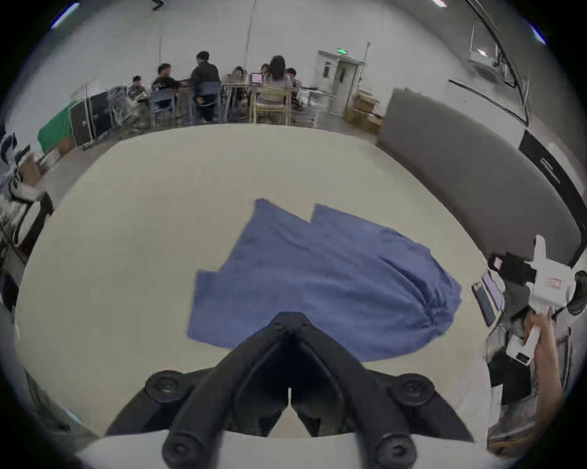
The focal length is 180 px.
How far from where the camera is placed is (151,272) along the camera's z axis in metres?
0.290

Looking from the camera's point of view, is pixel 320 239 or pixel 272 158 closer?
pixel 320 239

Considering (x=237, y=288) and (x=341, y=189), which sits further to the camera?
(x=341, y=189)

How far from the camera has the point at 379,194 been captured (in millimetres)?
639

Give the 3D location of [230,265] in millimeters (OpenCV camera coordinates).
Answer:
(-125, 62, 338)

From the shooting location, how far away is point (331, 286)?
33.5 centimetres

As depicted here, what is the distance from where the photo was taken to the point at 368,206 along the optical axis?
0.563 meters

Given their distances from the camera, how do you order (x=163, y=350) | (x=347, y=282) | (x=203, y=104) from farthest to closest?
(x=203, y=104)
(x=347, y=282)
(x=163, y=350)

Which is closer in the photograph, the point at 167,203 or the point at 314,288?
the point at 314,288

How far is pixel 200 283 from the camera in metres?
0.302

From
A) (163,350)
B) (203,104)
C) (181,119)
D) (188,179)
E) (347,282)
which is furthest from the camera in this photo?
(181,119)

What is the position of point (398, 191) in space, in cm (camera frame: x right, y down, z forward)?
(47.1, -19.5, 70.1)

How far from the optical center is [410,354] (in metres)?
0.257

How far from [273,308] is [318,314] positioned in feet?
0.274

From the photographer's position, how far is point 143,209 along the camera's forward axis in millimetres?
396

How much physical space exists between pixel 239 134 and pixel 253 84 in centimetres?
250.9

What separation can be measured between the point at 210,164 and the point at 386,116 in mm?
1309

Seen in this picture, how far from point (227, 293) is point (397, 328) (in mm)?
346

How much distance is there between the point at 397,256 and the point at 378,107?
292.80 inches

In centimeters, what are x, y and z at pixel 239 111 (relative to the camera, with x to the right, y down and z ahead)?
(-128.7, -298.6, 353.6)

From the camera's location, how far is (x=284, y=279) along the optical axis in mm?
336

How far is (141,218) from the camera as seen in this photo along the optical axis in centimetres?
37.3

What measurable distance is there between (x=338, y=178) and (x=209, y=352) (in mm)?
670
